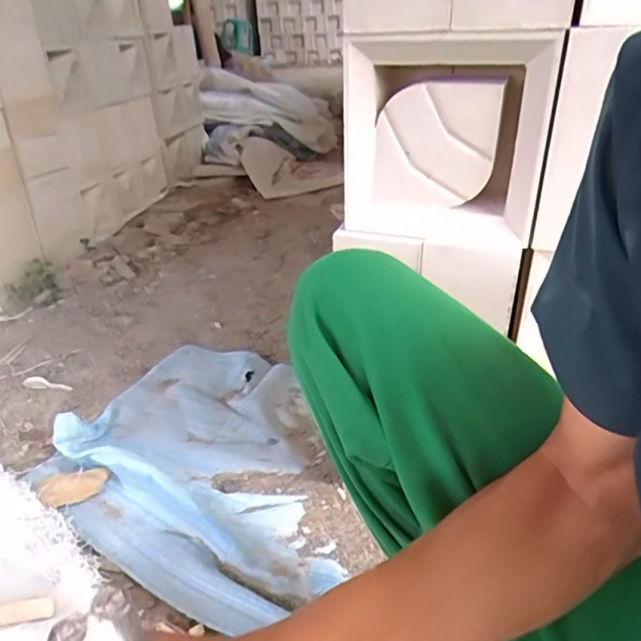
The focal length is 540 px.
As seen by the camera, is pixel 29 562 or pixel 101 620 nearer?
pixel 101 620

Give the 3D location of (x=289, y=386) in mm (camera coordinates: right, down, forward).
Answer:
(-59, 127, 1035)

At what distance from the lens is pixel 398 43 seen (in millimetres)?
519

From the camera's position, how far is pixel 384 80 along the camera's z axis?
1.986ft

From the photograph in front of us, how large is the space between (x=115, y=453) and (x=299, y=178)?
1.82 m

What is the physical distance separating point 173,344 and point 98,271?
45.0 cm

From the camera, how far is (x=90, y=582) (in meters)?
0.67

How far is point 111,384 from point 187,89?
201.2 centimetres

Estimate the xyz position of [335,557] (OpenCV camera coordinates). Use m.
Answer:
(0.020, 0.313, 0.712)

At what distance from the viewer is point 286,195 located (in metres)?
2.24

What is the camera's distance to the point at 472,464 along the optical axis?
1.364 feet

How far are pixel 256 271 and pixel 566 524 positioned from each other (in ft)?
4.38

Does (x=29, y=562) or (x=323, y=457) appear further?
(x=323, y=457)

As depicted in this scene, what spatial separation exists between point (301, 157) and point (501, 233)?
7.279 ft

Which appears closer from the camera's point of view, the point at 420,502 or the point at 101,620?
the point at 101,620

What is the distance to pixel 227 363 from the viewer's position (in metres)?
1.10

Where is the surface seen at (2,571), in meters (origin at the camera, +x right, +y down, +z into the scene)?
(-0.414, 0.326, 0.703)

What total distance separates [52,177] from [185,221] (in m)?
0.47

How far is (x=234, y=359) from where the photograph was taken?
1.11 m

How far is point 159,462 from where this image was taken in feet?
2.77

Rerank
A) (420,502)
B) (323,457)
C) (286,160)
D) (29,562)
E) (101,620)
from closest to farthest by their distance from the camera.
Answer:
(101,620), (420,502), (29,562), (323,457), (286,160)

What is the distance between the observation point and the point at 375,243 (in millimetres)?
602

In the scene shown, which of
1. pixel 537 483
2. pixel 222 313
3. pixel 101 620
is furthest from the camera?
pixel 222 313
